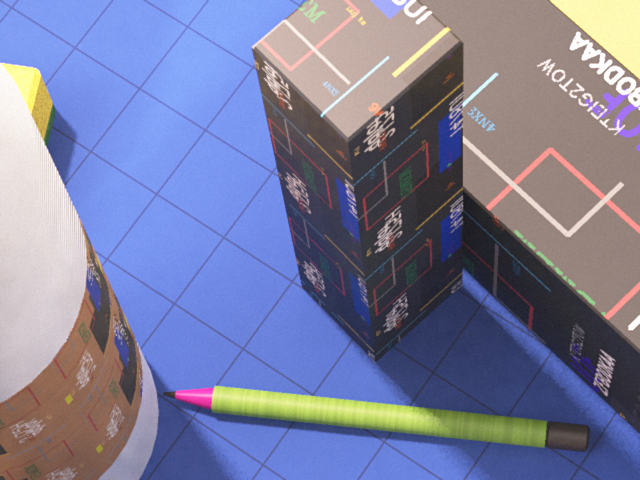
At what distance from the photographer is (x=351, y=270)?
0.681 meters

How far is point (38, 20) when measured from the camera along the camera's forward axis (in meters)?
0.813

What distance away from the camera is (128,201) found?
0.786 meters

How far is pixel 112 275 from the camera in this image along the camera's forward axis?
2.547 feet

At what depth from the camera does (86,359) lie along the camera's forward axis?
63.1 centimetres

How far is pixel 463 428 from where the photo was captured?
74.0cm

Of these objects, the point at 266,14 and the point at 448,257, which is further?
the point at 266,14

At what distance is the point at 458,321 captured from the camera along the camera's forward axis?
0.763 metres

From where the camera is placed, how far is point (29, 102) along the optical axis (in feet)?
2.508

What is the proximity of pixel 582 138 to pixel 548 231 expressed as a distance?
0.034 m

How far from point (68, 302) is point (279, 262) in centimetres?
18.8

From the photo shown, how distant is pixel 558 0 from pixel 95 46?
73.7cm

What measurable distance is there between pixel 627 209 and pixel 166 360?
0.579 ft

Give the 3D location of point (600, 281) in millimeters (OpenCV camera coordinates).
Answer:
(88, 13, 684)

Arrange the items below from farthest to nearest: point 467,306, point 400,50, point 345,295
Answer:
point 467,306, point 345,295, point 400,50

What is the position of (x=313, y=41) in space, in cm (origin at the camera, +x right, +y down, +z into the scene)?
(-0.2, -5.3, 58.1)

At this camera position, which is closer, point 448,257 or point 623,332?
point 623,332
